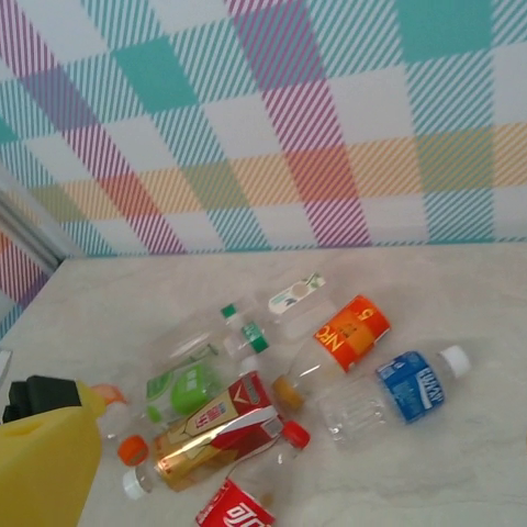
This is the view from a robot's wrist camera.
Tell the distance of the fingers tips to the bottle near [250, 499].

35.1 cm.

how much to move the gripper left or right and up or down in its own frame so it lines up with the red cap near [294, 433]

1.4 cm left and 27.5 cm down.

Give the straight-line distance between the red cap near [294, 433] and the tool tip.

37.2 cm.

